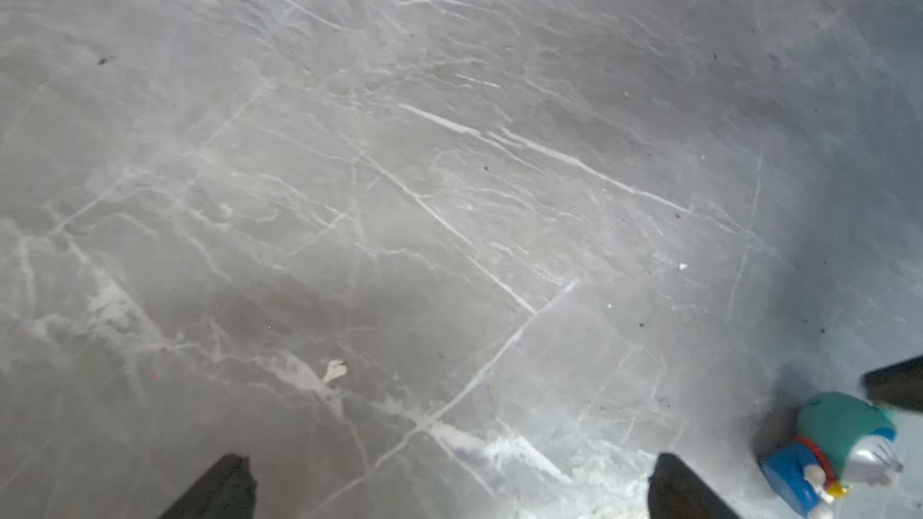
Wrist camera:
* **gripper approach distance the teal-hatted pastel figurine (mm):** 46
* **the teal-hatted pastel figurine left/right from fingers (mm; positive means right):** +130
